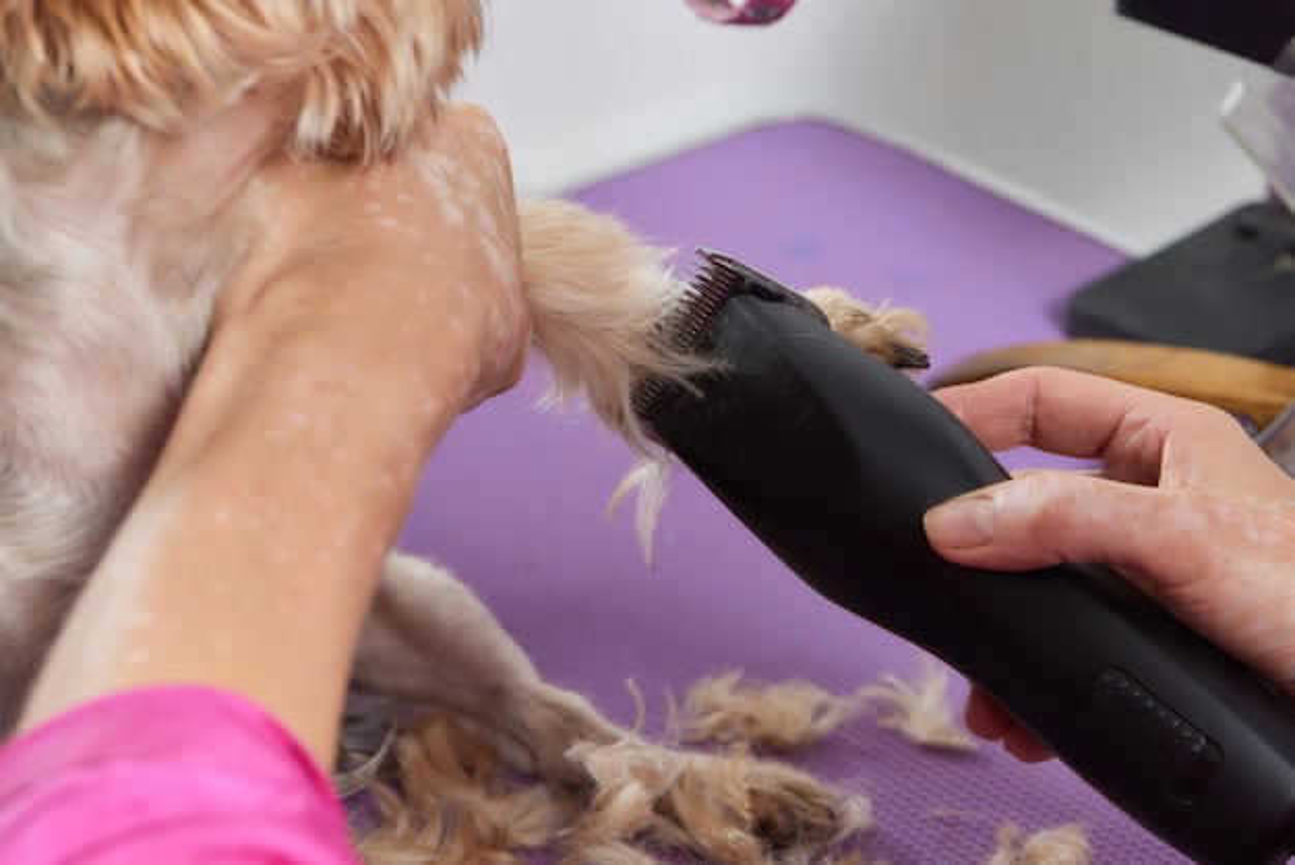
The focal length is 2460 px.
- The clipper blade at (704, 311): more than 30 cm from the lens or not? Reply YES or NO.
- YES
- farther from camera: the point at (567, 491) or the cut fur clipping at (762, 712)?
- the point at (567, 491)
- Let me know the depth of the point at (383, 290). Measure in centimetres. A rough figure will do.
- ~45 cm
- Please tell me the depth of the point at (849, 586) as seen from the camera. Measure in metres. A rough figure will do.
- ~0.54 m
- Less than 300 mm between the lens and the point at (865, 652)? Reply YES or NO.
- NO
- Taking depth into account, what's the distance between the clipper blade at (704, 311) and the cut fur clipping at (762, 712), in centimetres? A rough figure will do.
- ~12 cm
